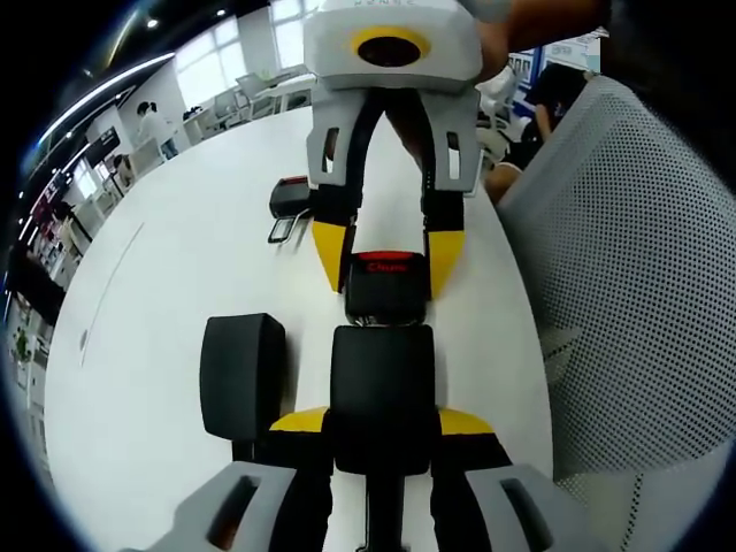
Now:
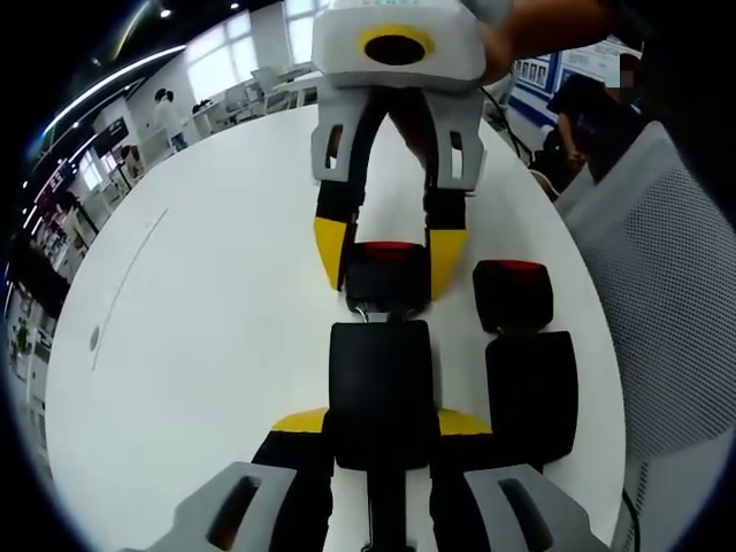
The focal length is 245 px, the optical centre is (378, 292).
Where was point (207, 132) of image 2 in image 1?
[197, 139]
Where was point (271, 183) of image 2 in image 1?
[217, 195]
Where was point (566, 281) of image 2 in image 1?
[479, 269]
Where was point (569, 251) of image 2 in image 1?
[494, 236]
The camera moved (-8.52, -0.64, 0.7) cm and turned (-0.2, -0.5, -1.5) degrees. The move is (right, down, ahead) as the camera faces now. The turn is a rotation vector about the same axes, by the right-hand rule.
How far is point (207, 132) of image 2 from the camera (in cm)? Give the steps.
Same point in image 1: (197, 139)
Lens distortion: too large to triangulate
Estimated depth ~ 228.9 cm
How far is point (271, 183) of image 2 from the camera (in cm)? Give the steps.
Same point in image 1: (217, 195)
Lens distortion: too large to triangulate
Estimated depth ~ 25.9 cm
